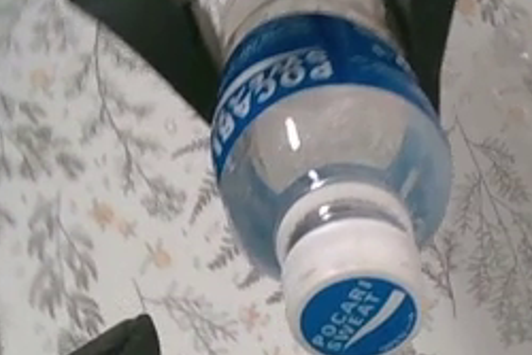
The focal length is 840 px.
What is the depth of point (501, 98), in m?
0.534
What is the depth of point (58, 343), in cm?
43.5
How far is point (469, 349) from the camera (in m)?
0.465
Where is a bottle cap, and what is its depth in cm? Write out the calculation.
Location: (350, 273)
Edges: (285, 300), (419, 278)
Size in pixels = √((419 − 285)² + (300 − 278)²) = 136 px
Real size ≈ 2.8 cm
Depth = focal length × real size / size in pixels = 840 × 2.8 / 136 = 17.3 cm
